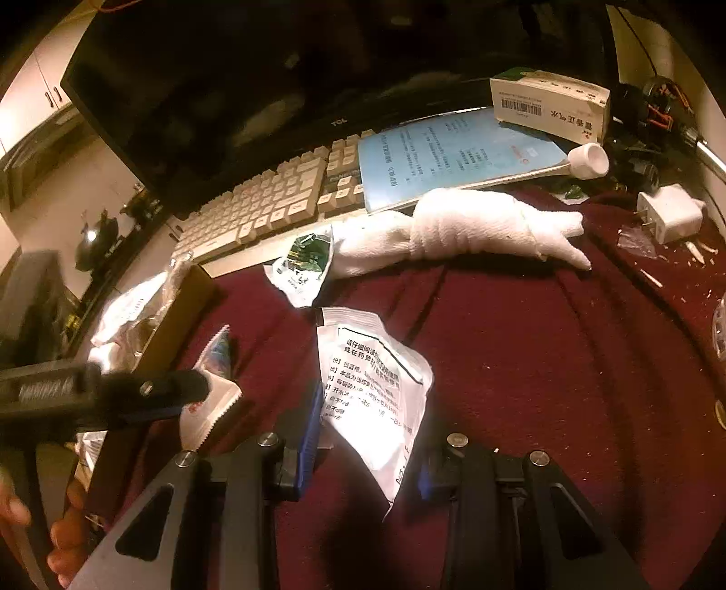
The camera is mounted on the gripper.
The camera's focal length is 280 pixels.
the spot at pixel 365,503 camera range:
101 millimeters.
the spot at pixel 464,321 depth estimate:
139 millimeters.
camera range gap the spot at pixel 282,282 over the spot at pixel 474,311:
64 millimeters.
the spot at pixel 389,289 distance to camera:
175 millimeters.
